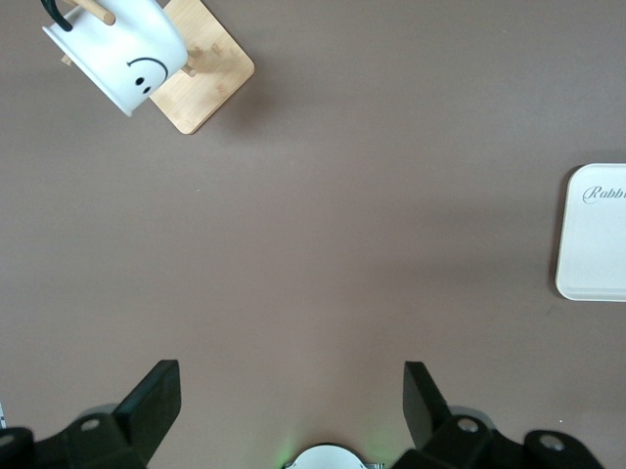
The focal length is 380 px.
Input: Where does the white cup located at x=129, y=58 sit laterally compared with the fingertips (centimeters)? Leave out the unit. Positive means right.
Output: -15.5
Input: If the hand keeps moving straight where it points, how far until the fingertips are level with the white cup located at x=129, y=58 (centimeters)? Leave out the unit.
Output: 18.6
